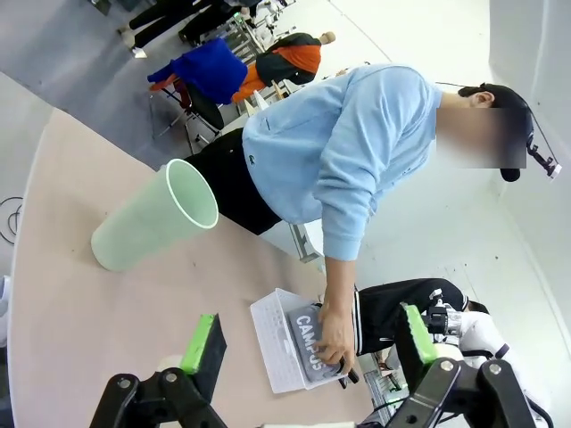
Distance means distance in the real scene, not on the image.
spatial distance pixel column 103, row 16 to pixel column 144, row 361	3016 mm
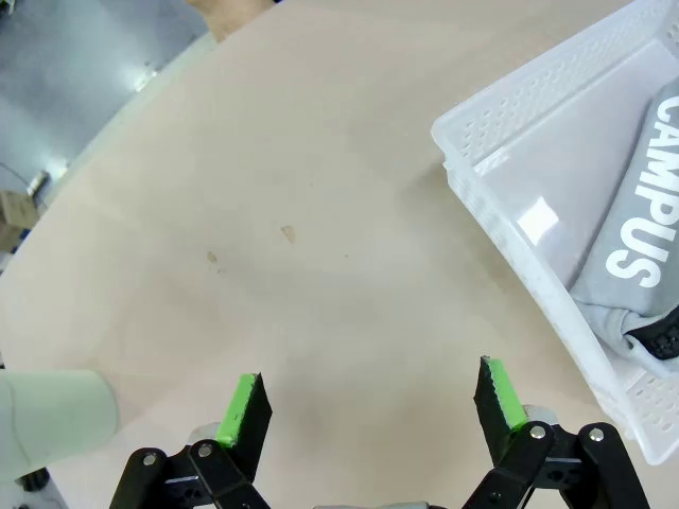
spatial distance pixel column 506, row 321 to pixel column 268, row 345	160 mm
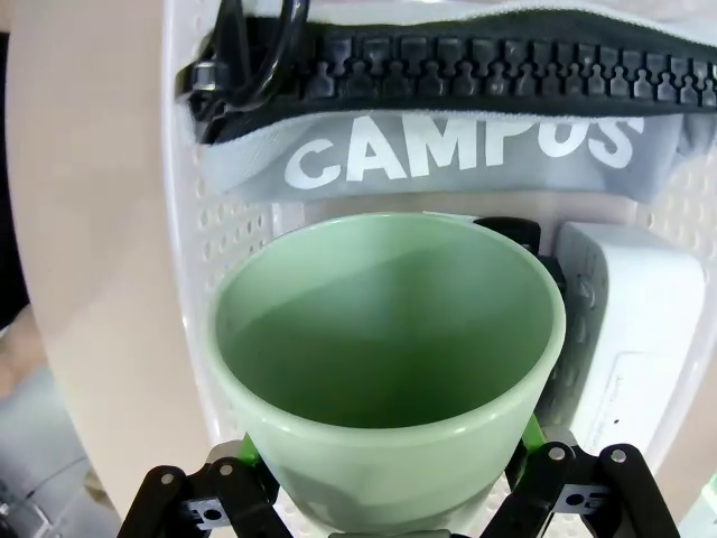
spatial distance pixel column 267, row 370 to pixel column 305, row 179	80 mm
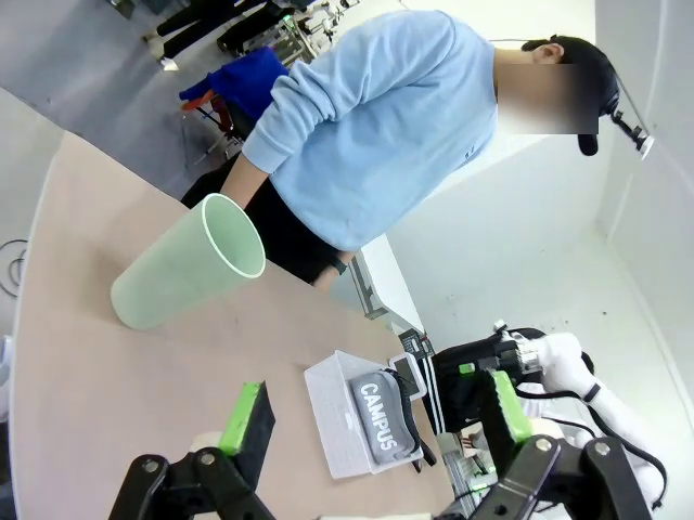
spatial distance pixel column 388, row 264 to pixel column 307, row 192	1141 mm
